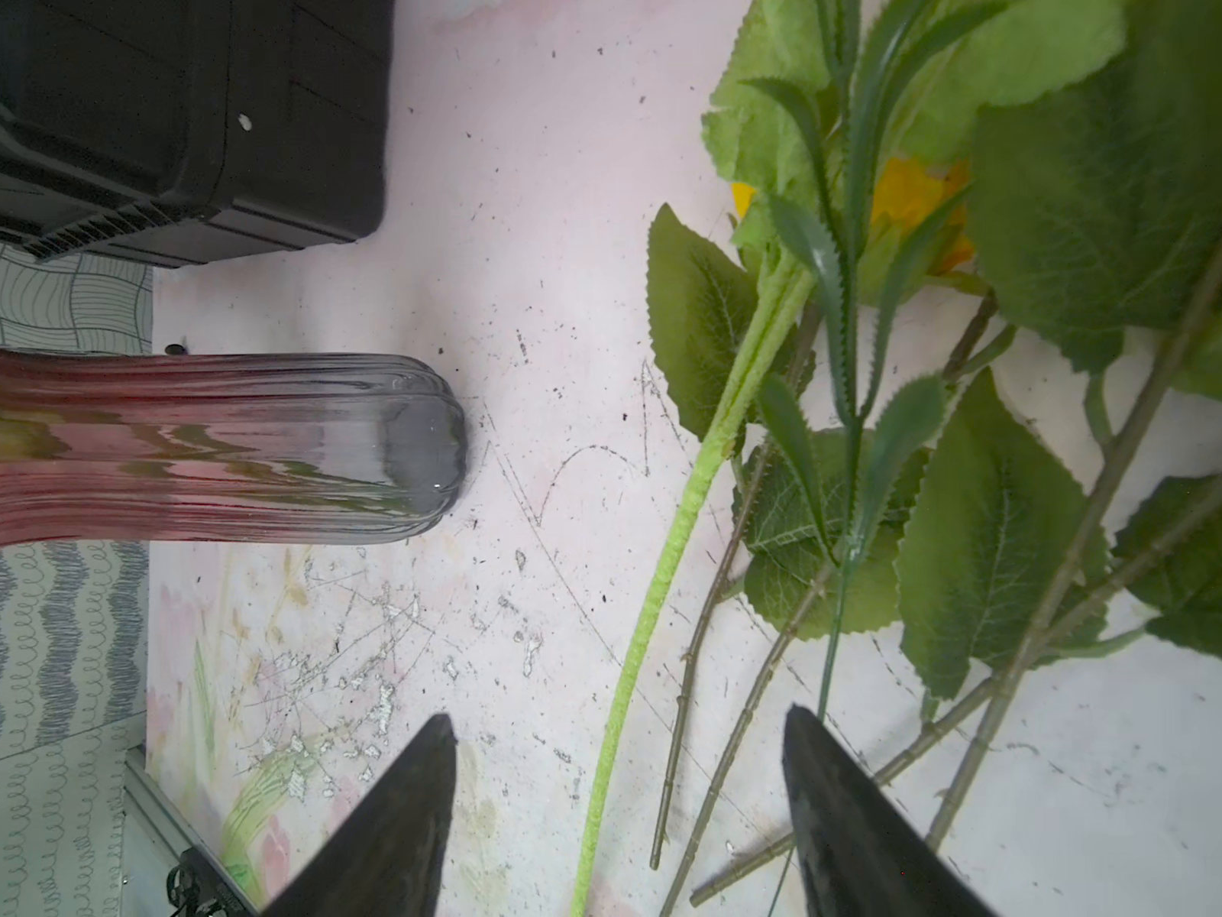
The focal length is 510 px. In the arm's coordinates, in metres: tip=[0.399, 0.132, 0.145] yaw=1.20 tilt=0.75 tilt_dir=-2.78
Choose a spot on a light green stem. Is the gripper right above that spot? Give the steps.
Light green stem: at (784, 288)
Going straight down, the gripper lands at: (770, 618)
Gap right in the picture ≈ 0.018 m
Gap up in the picture ≈ 0.095 m
Picture right, in the arm's axes = (cos(yaw), sin(yaw)) = (cos(1.20), sin(1.20)) = (0.362, 0.932)
Picture up, in the arm's axes = (-sin(yaw), cos(yaw)) = (-0.932, 0.362)
Move = gap right × picture right + gap up × picture up = 0.018 × (0.362, 0.932) + 0.095 × (-0.932, 0.362) = (-0.082, 0.051) m
Goal = tip + move = (0.399, 0.132) + (-0.082, 0.051) = (0.317, 0.183) m
Distance to move = √((-0.082)² + 0.051²) = 0.097 m
Lined up (within 0.02 m)? 0.097 ≥ 0.02, so no
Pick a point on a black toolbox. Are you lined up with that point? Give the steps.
Black toolbox: at (153, 131)
Going straight down, the gripper lands at: (770, 618)
Gap right in the picture ≈ -0.261 m
Gap up in the picture ≈ 0.201 m
Picture right, in the arm's axes = (cos(yaw), sin(yaw)) = (cos(1.20), sin(1.20)) = (0.362, 0.932)
Picture up, in the arm's axes = (-sin(yaw), cos(yaw)) = (-0.932, 0.362)
Move = gap right × picture right + gap up × picture up = -0.261 × (0.362, 0.932) + 0.201 × (-0.932, 0.362) = (-0.282, -0.170) m
Goal = tip + move = (0.399, 0.132) + (-0.282, -0.170) = (0.117, -0.038) m
Distance to move = √((-0.282)² + (-0.170)²) = 0.329 m
Lined up (within 0.02 m)? 0.329 ≥ 0.02, so no
